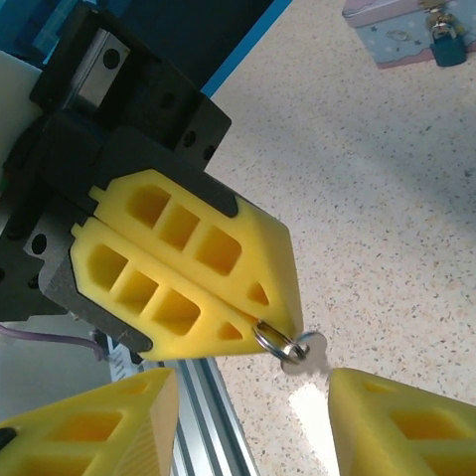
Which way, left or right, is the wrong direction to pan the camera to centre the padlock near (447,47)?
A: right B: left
B
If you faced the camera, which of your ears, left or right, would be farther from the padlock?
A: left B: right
B
